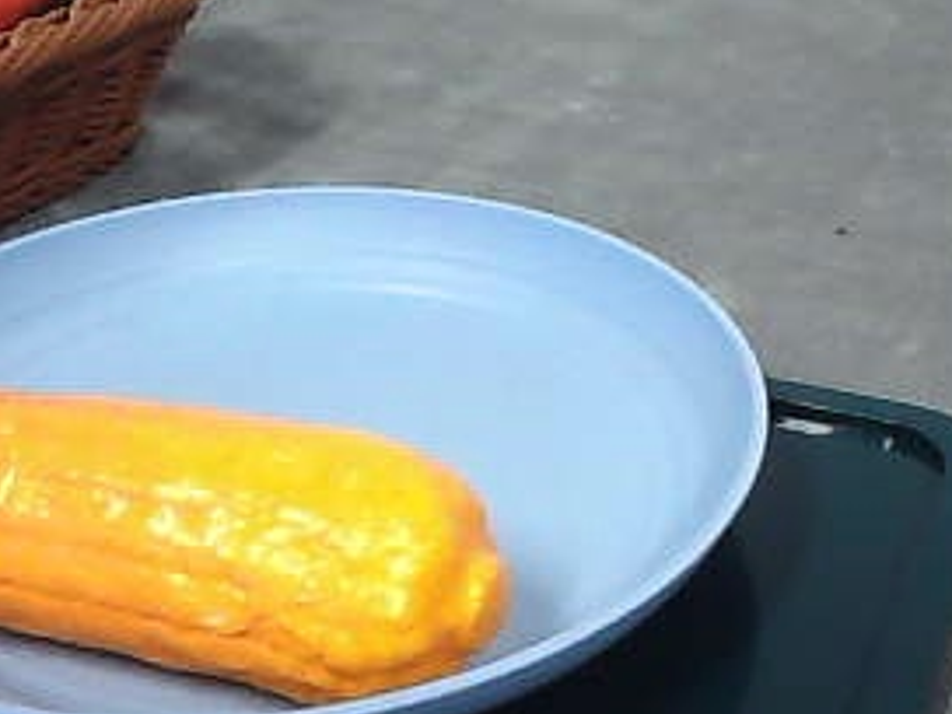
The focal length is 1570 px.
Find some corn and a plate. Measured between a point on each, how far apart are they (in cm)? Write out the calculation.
Corn: pixel (302, 561), depth ≈ 26.2 cm
Plate: pixel (505, 337), depth ≈ 38.9 cm
Difference in the image plane ≈ 4.6 cm
Depth difference = 38.9 − 26.2 = 12.7 cm
Total distance = √(difference in the image plane² + depth difference²) = √(4.6² + 12.7²) = 13.5 cm
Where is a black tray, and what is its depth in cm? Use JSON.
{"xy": [810, 635], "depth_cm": 31.2}
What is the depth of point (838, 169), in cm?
51.0
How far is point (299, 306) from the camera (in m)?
0.398
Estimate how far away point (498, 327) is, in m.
0.392
